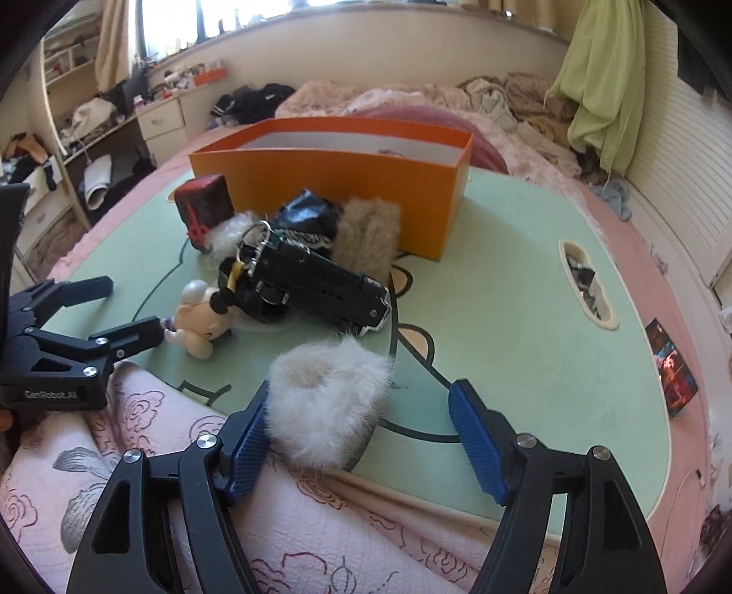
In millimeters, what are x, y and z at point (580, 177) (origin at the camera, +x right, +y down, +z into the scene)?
(721, -432, 631)

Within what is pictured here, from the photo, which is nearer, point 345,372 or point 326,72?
point 345,372

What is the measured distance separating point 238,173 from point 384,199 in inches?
4.60

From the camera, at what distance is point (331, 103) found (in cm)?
86.0

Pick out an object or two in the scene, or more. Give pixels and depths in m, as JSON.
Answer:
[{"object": "white fur puff", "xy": [327, 402], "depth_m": 0.089}]

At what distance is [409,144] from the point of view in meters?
0.233

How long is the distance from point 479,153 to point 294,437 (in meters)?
0.395

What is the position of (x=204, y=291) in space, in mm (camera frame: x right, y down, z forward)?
(-79, -9, 126)

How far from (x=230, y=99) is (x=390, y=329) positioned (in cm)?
153.4

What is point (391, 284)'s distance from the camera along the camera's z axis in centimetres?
16.1

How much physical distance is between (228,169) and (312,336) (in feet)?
0.499

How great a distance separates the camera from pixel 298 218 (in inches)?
4.98

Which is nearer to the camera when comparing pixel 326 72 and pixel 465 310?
pixel 465 310

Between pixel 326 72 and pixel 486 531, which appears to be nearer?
pixel 486 531

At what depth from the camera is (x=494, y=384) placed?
117 millimetres

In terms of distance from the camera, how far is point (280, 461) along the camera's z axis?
0.273ft

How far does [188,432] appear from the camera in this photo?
8.6 centimetres

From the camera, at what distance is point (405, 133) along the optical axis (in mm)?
229
